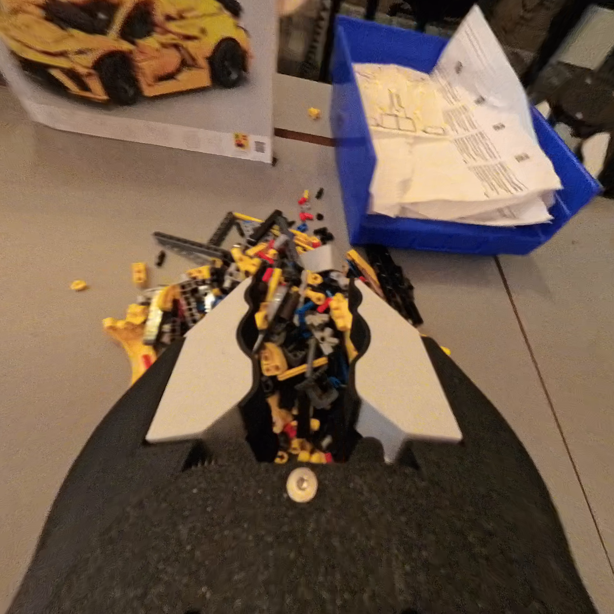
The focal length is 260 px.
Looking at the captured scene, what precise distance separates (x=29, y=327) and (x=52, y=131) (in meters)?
0.25

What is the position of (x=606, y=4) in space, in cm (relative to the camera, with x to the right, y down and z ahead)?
(132.6, -133.8, 114.1)

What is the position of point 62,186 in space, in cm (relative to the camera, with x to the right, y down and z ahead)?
(-24.7, -12.2, 26.1)

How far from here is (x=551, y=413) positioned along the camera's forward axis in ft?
0.78

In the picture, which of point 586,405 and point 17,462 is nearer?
point 17,462

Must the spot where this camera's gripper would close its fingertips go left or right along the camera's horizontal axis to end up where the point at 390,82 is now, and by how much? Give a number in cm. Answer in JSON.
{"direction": "right", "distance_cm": 10.9}

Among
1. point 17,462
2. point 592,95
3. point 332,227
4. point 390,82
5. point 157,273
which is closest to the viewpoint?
point 17,462

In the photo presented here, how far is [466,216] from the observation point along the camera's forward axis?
0.854ft

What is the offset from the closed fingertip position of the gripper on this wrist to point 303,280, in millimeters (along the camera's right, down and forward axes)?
(-2, -7, 60)

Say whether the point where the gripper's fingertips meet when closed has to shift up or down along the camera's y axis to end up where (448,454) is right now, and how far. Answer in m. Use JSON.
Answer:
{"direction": "down", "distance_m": 0.048}

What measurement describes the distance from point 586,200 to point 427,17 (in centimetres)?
218.6

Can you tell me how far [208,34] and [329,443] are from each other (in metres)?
0.37

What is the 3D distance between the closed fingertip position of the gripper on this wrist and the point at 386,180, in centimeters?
16.7

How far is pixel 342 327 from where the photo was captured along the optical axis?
192mm

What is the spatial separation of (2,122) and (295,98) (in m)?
0.36

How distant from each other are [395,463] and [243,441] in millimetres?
40

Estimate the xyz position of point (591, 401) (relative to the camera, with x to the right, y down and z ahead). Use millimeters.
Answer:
(275, 91, 250)

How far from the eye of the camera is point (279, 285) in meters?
0.19

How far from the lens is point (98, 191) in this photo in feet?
0.87

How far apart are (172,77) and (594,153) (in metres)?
0.56

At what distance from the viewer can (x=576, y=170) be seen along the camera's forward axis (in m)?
0.24

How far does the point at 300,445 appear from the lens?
184 mm

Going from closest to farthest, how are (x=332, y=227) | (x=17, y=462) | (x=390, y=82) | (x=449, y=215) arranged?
1. (x=17, y=462)
2. (x=449, y=215)
3. (x=332, y=227)
4. (x=390, y=82)

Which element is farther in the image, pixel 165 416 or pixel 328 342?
pixel 328 342

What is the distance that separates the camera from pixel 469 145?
11.48 inches

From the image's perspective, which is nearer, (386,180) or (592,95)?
(386,180)

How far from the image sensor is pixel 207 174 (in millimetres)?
302
